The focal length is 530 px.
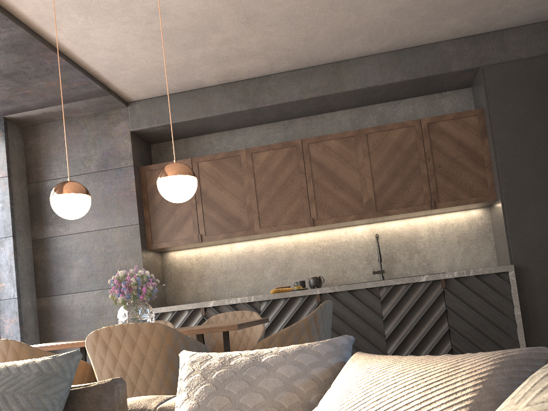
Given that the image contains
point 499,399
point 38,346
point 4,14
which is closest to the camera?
point 499,399

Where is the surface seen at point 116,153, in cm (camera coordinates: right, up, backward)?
(-159, 52, -550)

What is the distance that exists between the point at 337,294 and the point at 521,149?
205 centimetres

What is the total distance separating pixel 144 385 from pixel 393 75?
12.6 feet

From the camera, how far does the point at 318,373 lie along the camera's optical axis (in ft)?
4.34

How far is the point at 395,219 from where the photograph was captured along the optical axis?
5.27 metres

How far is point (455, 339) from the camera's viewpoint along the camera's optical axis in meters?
4.51

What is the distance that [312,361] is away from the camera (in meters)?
1.35

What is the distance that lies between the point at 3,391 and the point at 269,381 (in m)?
0.69

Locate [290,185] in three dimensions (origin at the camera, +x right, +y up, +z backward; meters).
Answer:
(0.16, 0.19, -5.24)

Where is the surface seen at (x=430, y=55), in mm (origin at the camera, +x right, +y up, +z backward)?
(1430, 1356, -5043)

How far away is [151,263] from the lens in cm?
545

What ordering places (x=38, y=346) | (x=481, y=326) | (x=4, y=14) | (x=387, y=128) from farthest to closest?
(x=387, y=128) > (x=481, y=326) > (x=4, y=14) > (x=38, y=346)

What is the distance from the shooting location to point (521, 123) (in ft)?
15.6

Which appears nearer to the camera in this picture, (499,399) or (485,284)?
(499,399)

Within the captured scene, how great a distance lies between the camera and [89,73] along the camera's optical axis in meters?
4.87

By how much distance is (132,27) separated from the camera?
4.23 metres

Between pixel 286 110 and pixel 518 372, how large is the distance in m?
4.68

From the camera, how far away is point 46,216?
18.2 feet

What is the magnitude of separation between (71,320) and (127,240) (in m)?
0.99

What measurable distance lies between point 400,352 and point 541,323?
121 cm

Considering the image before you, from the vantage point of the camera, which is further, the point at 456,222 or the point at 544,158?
the point at 456,222

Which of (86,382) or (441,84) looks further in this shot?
(441,84)
